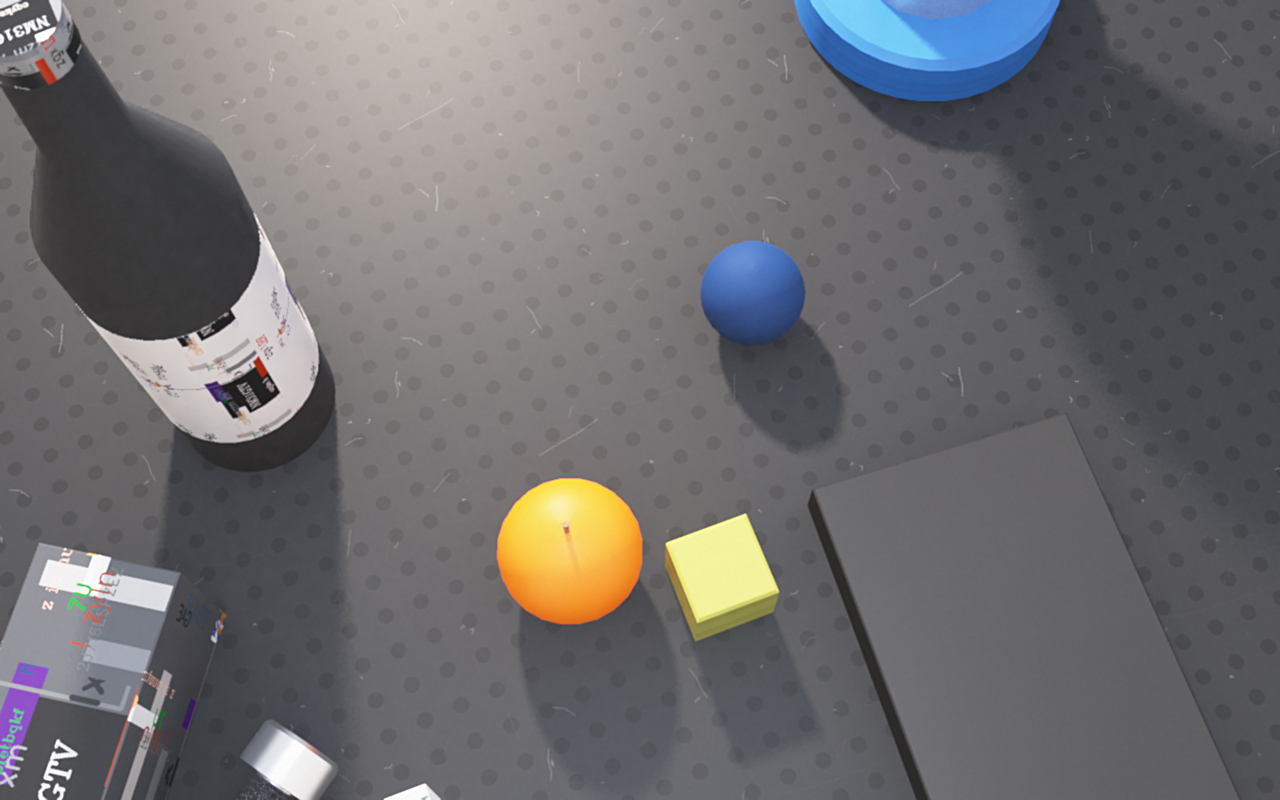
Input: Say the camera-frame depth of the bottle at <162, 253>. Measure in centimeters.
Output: 53.0
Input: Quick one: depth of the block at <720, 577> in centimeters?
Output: 65.1
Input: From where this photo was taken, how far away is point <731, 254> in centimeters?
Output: 70.2
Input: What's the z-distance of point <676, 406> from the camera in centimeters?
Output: 72.2
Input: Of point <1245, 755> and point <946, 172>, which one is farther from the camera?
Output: point <946, 172>
